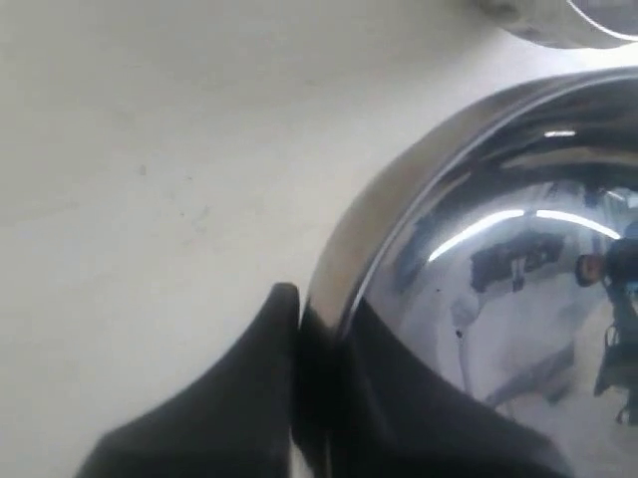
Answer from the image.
From the lens, the spot at pixel column 110, row 340 is about 0.182 m away.
In camera coordinates, the spot at pixel column 157, row 312 has a depth of 0.189 m.
In this image, the depth of the spot at pixel column 193, row 153 is roughly 0.195 m.
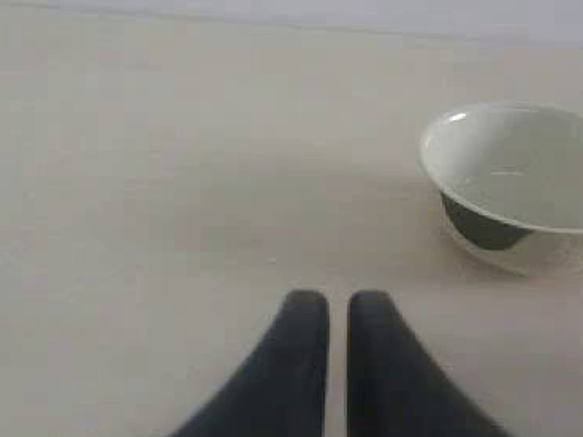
From the lens, the spot at pixel column 59, row 402 is about 0.347 m away.
In camera coordinates, the spot at pixel column 330, row 238 has a depth of 0.430 m.
In this image, the depth of the spot at pixel column 395, row 68 is roughly 0.605 m.
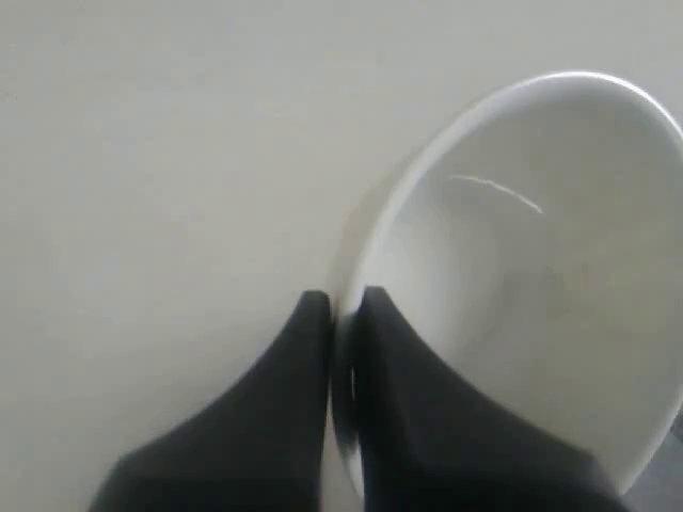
From the lens, the spot at pixel column 145, row 399 is about 0.269 m away.
In camera coordinates, the spot at pixel column 541, row 66 has a depth of 0.288 m.
In this image, the depth of the spot at pixel column 175, row 76 is roughly 0.262 m.
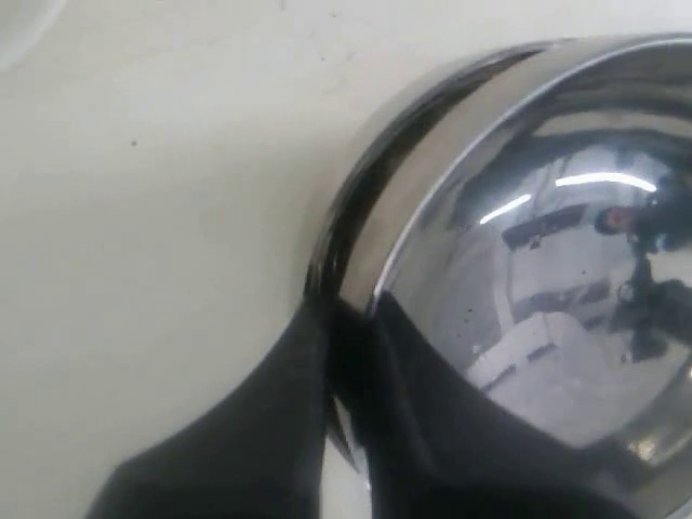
From the lens, the spot at pixel column 502, row 213 is about 0.165 m away.
In camera coordinates, the spot at pixel column 34, row 107 has a depth of 0.167 m.
In this image, the depth of the spot at pixel column 369, row 49 is roughly 0.190 m.
